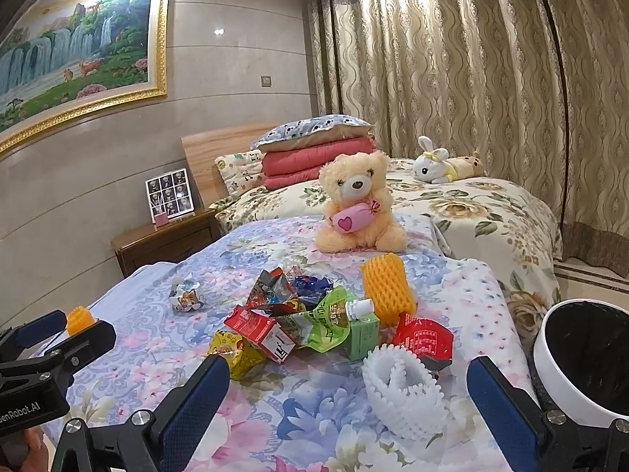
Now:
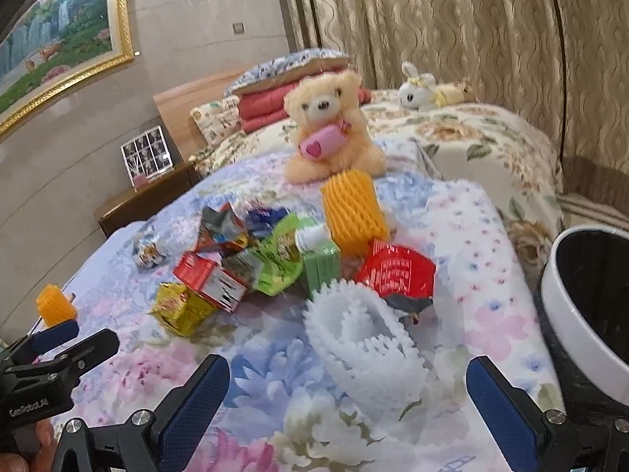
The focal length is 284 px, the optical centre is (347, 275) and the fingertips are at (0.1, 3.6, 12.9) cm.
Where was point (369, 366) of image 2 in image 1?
[410, 405]
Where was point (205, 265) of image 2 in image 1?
[265, 322]
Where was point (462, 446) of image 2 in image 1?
[473, 465]
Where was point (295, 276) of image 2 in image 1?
[342, 339]
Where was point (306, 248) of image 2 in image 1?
[354, 317]
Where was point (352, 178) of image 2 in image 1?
[389, 261]
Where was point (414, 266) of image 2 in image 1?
[438, 335]
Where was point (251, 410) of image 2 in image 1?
[304, 442]
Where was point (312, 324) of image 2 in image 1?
[369, 376]
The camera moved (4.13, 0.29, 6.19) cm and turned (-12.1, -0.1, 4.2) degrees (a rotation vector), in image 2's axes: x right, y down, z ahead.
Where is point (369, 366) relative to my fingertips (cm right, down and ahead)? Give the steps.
Match in image 1: (410, 405)
Lens distortion: too large to triangulate
Depth by eye: about 14.0 cm
Right of the camera: about 1.1 cm
Down from the camera: about 4.7 cm
Offset = (right, down, depth) - fingertips = (1.1, 4.7, 14.0) - (0.1, 3.6, 12.9) = (1.0, 1.1, 1.1) cm
Would closing now pinch that exact spot? maybe
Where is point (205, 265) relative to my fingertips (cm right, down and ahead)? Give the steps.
Match in image 1: (265, 322)
Lens distortion: too large to triangulate
Depth by eye: about 23.3 cm
Right of the camera: about -12.7 cm
Down from the camera: about -0.8 cm
Offset = (right, down, depth) - fingertips = (-12.7, -0.8, 23.3) - (0.1, 3.6, 12.9) = (-12.8, -4.4, 10.4) cm
Would closing now pinch that exact spot? no
